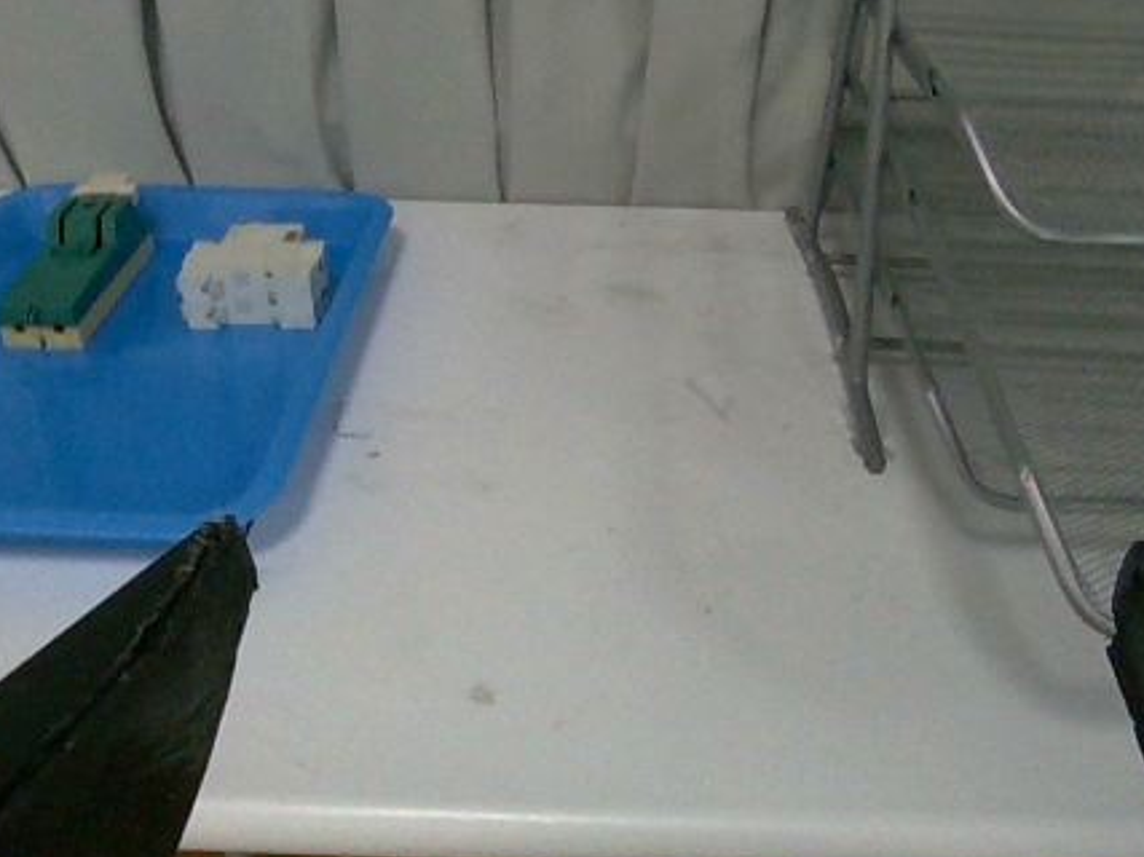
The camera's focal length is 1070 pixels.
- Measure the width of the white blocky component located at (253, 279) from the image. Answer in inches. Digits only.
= 3.2
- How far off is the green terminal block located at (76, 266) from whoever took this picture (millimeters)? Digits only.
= 609
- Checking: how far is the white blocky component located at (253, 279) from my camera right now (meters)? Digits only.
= 0.588
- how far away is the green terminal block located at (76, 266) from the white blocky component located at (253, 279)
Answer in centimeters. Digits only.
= 11.0
